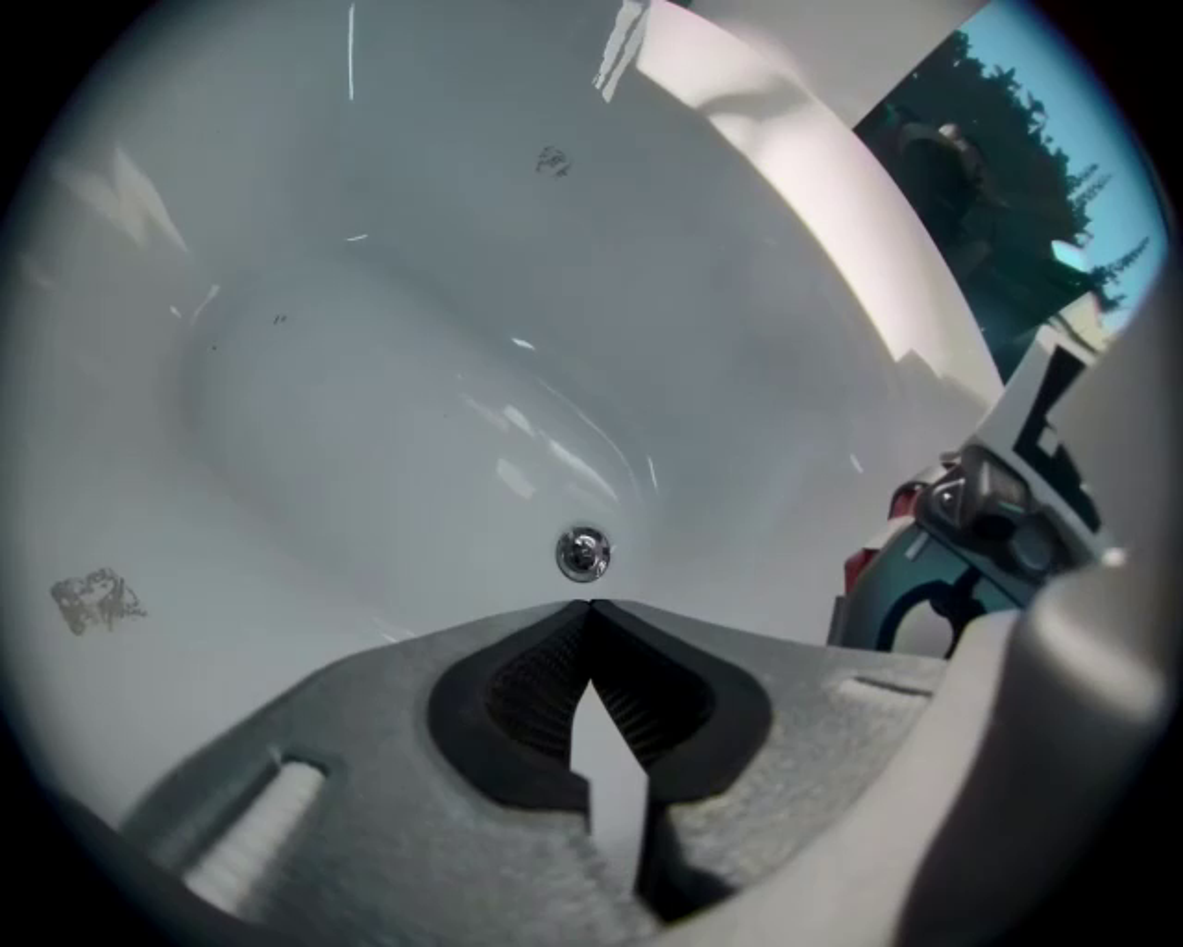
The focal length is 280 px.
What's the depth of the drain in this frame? It's 32.9 cm away.
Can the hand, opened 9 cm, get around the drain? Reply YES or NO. YES
